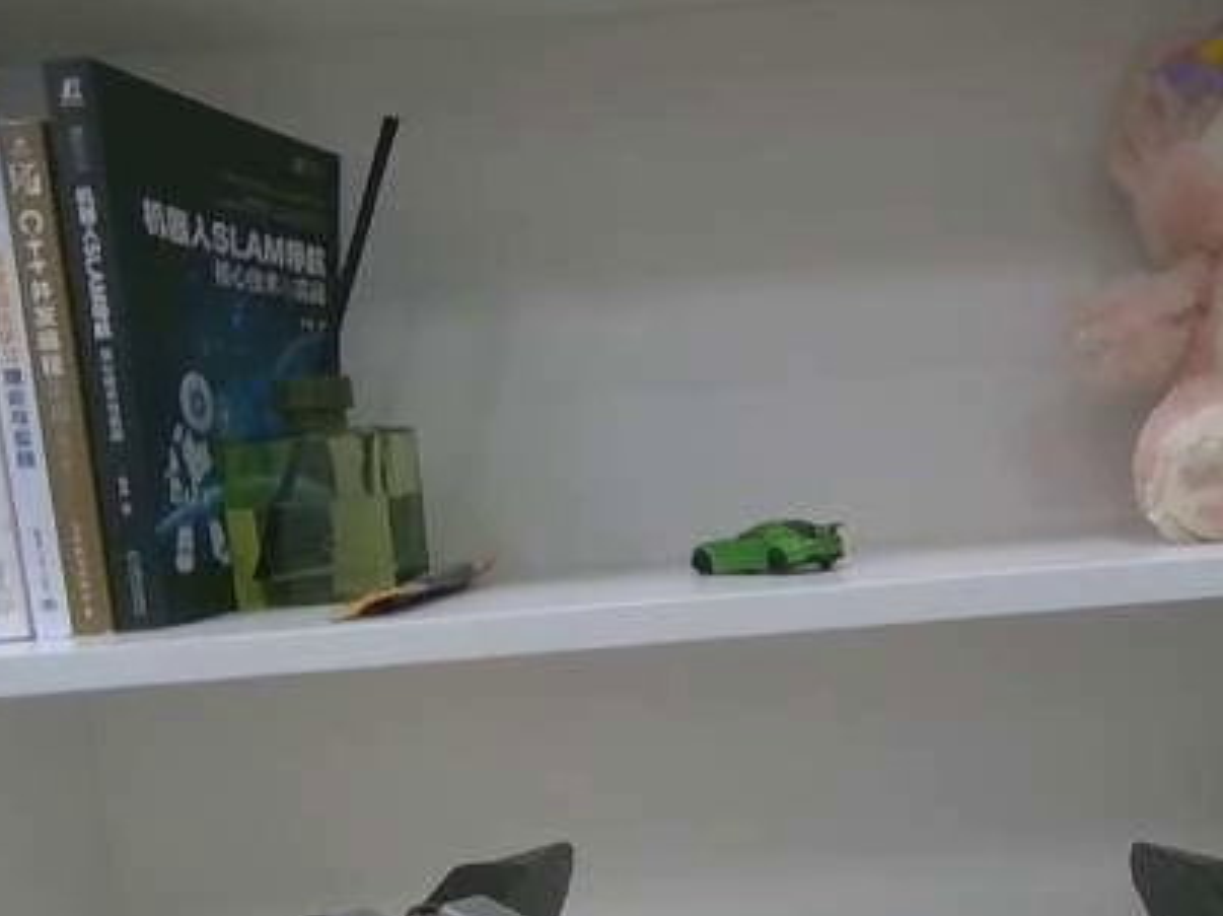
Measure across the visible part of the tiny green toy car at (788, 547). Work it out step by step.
True size ≈ 7.4 cm
Endpoints: (698, 547), (844, 547)
Apparent size = 844 − 698 = 146 px
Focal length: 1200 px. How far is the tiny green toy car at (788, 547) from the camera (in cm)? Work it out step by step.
Depth = focal length × true size ÷ apparent size = 1200 × 7.4 ÷ 146 = 60.8 cm
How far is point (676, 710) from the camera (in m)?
0.750
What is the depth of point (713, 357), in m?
0.727
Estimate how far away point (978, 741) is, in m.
0.752
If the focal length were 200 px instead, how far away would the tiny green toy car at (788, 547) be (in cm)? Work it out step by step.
Depth = focal length × true size ÷ apparent size = 200 × 7.4 ÷ 146 = 10.1 cm
